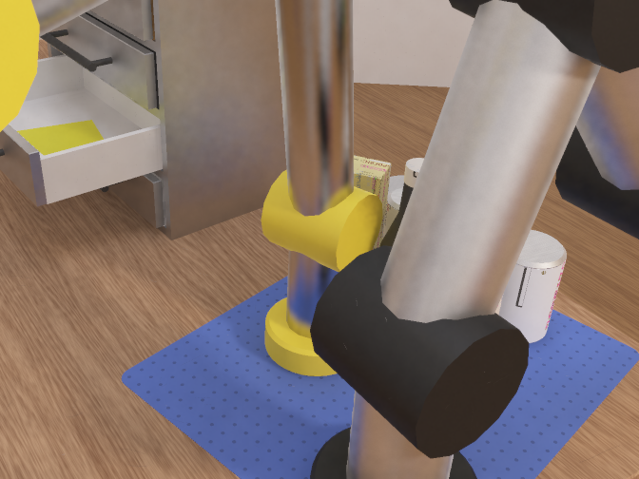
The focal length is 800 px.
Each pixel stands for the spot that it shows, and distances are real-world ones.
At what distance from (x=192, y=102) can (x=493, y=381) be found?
21.38 inches

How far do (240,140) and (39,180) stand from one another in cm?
26.4

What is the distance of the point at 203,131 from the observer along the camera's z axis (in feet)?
3.22

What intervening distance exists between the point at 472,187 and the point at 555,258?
1.209 feet

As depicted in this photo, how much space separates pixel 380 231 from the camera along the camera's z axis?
884 mm

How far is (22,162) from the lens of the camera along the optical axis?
0.89 meters

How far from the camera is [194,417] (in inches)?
30.31

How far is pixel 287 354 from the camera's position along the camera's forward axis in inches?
32.20

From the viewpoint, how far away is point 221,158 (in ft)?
3.35

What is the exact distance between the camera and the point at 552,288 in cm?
85.4

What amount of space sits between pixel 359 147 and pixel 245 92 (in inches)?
76.96

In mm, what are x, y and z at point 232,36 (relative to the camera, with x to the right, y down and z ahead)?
(-104, -242, 947)

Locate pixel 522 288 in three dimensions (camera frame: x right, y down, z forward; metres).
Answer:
(0.214, 0.052, 0.848)

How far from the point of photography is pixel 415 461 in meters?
0.60

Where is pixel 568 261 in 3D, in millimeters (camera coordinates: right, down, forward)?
(730, 66, 2368)

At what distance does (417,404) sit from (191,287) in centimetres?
47.7

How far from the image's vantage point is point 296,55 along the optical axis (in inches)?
25.23
